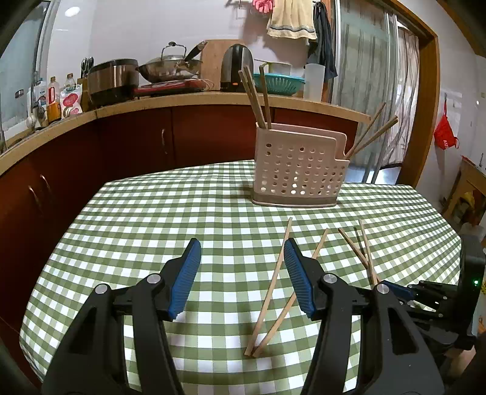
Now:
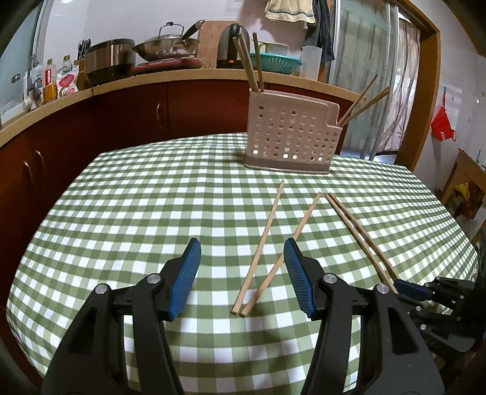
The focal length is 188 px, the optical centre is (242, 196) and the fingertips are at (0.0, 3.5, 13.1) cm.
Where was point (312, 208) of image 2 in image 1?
[319, 247]
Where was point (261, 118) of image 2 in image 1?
[269, 156]
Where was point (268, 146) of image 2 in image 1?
[275, 183]
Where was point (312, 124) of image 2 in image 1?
[320, 159]
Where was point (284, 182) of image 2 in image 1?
[292, 219]
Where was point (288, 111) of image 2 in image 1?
[296, 148]
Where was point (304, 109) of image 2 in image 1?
[312, 145]
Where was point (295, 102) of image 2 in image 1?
[303, 138]
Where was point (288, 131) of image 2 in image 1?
[296, 167]
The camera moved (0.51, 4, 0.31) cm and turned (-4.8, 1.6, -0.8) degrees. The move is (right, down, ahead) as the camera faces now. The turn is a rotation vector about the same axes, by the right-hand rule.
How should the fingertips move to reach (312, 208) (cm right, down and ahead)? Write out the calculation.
In image 1: (319, 247)
Lens distortion: too large to triangulate
Depth by eye: about 27.2 cm
Right of the camera: about 10.6 cm
Down from the camera: about 1.9 cm
From the fingertips = (right, down, depth) - fingertips = (10.6, 1.9, 27.2) - (0.0, 3.5, 13.1) = (10.6, -1.6, 14.1) cm
Between the fingers? no
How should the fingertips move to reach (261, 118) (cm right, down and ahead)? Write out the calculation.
In image 1: (269, 156)
Lens distortion: too large to triangulate
Depth by eye: about 29.9 cm
Right of the camera: about 3.2 cm
Down from the camera: about -13.2 cm
From the fingertips = (right, down, depth) - fingertips = (3.2, -13.2, 29.9) - (0.0, 3.5, 13.1) = (3.2, -16.7, 16.8) cm
Between the fingers? no
